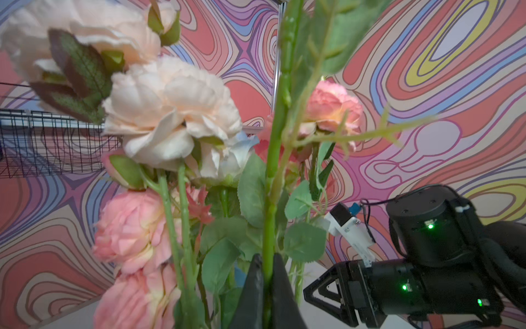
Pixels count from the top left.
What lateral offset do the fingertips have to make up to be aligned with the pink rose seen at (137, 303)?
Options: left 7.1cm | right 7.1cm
left 7.1cm
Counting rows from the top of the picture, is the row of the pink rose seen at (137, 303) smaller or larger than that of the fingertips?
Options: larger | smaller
larger
